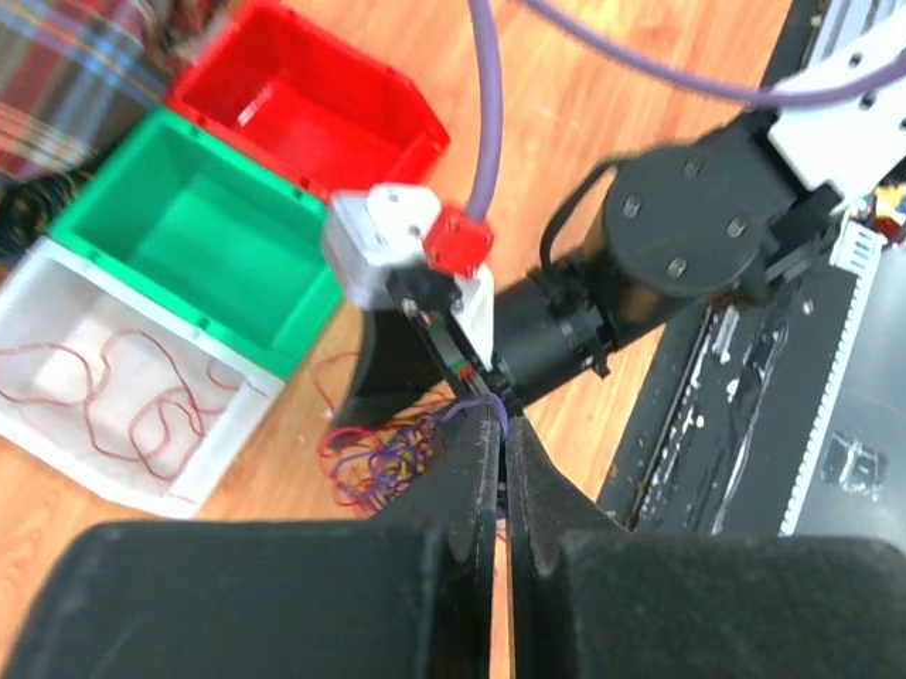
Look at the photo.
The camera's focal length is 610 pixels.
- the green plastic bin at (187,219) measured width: 4.7 inches.
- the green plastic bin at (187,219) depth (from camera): 19.8 inches.
